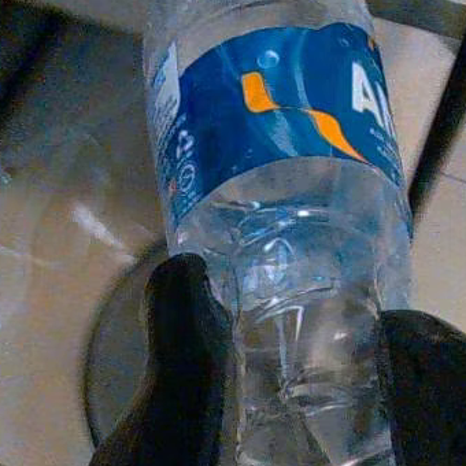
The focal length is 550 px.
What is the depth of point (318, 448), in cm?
9.9
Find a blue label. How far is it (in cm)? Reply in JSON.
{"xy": [278, 92], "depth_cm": 11.2}
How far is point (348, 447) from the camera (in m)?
0.098
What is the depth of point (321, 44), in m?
0.118
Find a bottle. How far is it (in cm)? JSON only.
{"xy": [281, 181], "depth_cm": 11.2}
